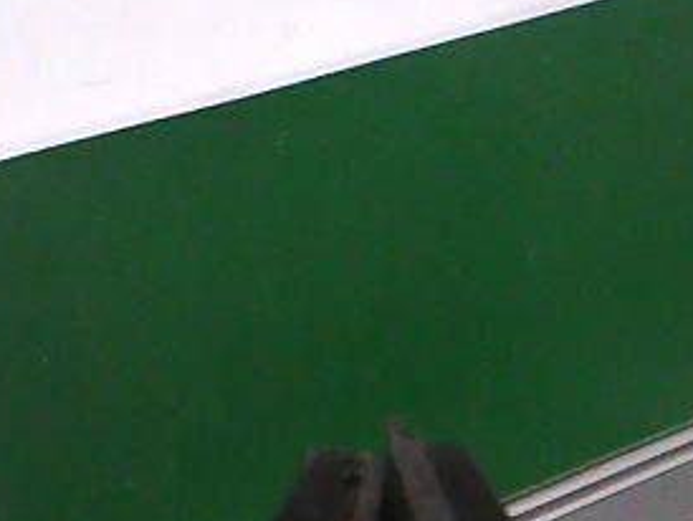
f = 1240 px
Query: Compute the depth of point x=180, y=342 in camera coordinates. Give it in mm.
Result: 312mm.
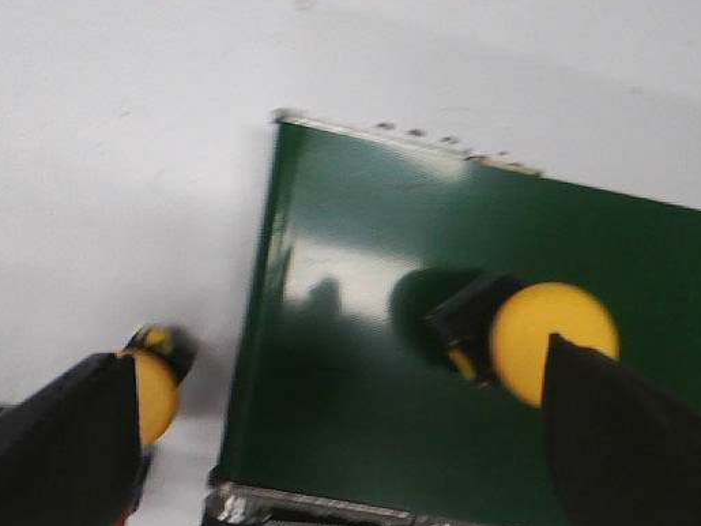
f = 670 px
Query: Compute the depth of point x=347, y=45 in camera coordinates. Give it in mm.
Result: 335mm.
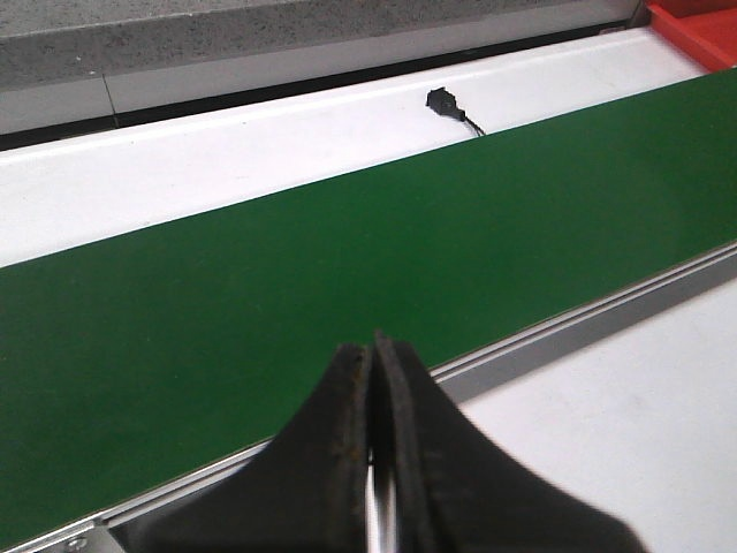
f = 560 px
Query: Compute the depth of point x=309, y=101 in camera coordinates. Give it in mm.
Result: 531mm.
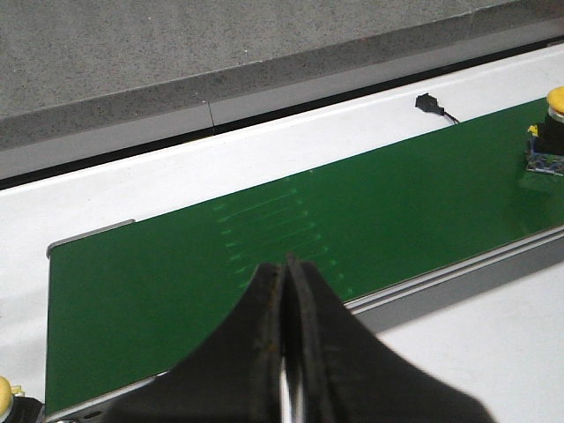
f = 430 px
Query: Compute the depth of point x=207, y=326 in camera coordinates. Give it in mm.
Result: 324mm.
